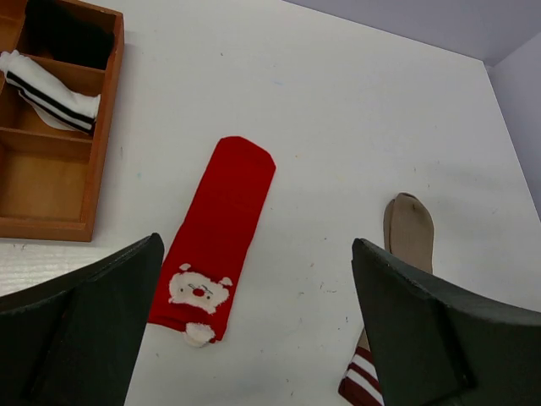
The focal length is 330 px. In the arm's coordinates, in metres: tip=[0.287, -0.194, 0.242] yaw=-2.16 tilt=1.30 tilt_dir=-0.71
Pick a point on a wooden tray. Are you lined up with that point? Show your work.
Wooden tray: at (51, 168)
Where the gripper would land, going straight down: (179, 298)
Offset right in the image ≈ -0.142 m
Offset up in the image ≈ 0.121 m
Image right, in the arm's axes = (cos(yaw), sin(yaw)) = (cos(-2.16), sin(-2.16)) = (-0.556, -0.831)
Image up, in the arm's axes = (-sin(yaw), cos(yaw)) = (0.831, -0.556)
Move = offset right × image right + offset up × image up = -0.142 × (-0.556, -0.831) + 0.121 × (0.831, -0.556) = (0.180, 0.051) m
Goal = tip + move = (0.287, -0.194) + (0.180, 0.051) = (0.467, -0.143) m
Distance to move = √(0.180² + 0.051²) = 0.187 m
Lined up (within 0.02 m)? 0.187 ≥ 0.02, so no
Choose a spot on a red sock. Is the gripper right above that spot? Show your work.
Red sock: at (201, 268)
Where the gripper would land, going straight down: (179, 298)
Offset right in the image ≈ 0.020 m
Offset up in the image ≈ 0.031 m
Image right, in the arm's axes = (cos(yaw), sin(yaw)) = (cos(-2.16), sin(-2.16)) = (-0.556, -0.831)
Image up, in the arm's axes = (-sin(yaw), cos(yaw)) = (0.831, -0.556)
Move = offset right × image right + offset up × image up = 0.020 × (-0.556, -0.831) + 0.031 × (0.831, -0.556) = (0.015, -0.034) m
Goal = tip + move = (0.287, -0.194) + (0.015, -0.034) = (0.302, -0.228) m
Distance to move = √(0.015² + (-0.034)²) = 0.037 m
Lined up (within 0.02 m)? 0.037 ≥ 0.02, so no
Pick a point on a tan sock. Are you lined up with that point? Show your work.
Tan sock: at (408, 226)
Where the gripper would land, going straight down: (179, 298)
Offset right in the image ≈ 0.313 m
Offset up in the image ≈ 0.118 m
Image right, in the arm's axes = (cos(yaw), sin(yaw)) = (cos(-2.16), sin(-2.16)) = (-0.556, -0.831)
Image up, in the arm's axes = (-sin(yaw), cos(yaw)) = (0.831, -0.556)
Move = offset right × image right + offset up × image up = 0.313 × (-0.556, -0.831) + 0.118 × (0.831, -0.556) = (-0.076, -0.326) m
Goal = tip + move = (0.287, -0.194) + (-0.076, -0.326) = (0.211, -0.520) m
Distance to move = √((-0.076)² + (-0.326)²) = 0.335 m
Lined up (within 0.02 m)? 0.335 ≥ 0.02, so no
